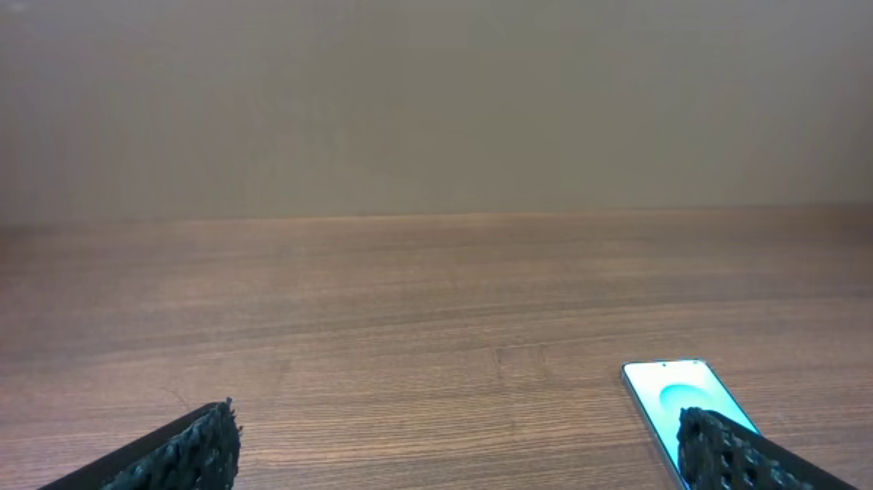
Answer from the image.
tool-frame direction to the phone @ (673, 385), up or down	down
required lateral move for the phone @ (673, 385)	right
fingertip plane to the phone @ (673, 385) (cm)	20
